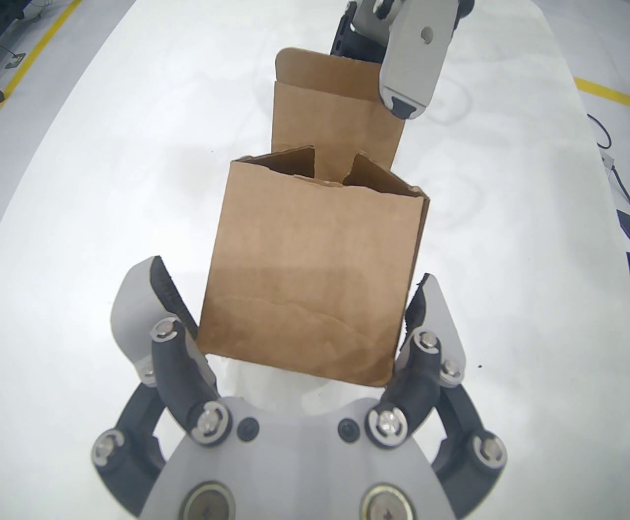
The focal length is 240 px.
the spot at pixel (390, 459) depth value: 5.2 cm.
range the spot at pixel (54, 215) to the spot at pixel (447, 155): 36.4 cm.
sensor-to-spot at pixel (402, 387) distance: 7.0 cm.
depth order the spot at pixel (468, 448) vs the spot at pixel (514, 214) - farther: The spot at pixel (514, 214).
the spot at pixel (54, 215) camera range: 19.4 cm.
the spot at pixel (511, 269) observed depth: 19.0 cm.
the spot at pixel (390, 459) distance from the spot at pixel (514, 214): 24.8 cm.
